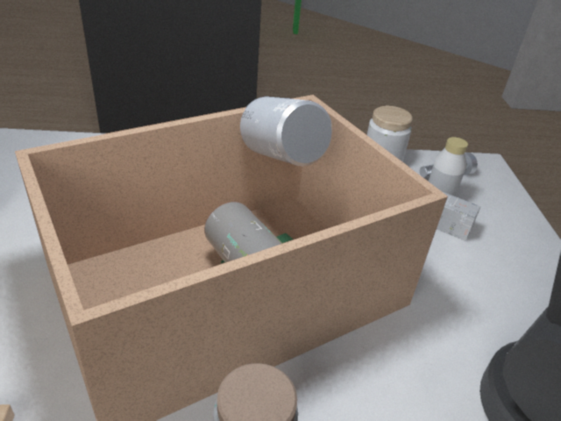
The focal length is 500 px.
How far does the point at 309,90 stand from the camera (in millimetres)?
2873

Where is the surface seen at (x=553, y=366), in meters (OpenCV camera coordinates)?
(0.235, 0.134, 0.434)

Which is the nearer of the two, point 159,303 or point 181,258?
point 159,303

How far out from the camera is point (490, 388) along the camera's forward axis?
51.1 centimetres

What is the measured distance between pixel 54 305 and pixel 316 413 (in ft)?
1.068

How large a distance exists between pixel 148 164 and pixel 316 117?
212 millimetres

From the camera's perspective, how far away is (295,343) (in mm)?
543

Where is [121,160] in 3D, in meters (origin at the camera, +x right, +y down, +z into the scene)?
(-0.187, -0.058, 0.594)

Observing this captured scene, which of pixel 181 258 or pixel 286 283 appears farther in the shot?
pixel 181 258

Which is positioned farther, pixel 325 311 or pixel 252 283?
pixel 325 311

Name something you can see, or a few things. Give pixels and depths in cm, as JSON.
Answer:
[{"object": "can", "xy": [287, 130], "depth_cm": 55.7}, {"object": "bottle", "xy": [450, 167], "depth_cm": 75.8}]

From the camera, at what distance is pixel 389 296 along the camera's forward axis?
594 millimetres

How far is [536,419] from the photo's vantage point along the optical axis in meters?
0.470

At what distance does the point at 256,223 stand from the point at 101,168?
0.628ft

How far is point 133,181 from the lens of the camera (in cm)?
61.9

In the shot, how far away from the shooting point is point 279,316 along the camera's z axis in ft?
1.627

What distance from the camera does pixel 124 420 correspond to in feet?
1.517

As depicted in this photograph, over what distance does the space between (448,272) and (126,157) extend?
446 millimetres
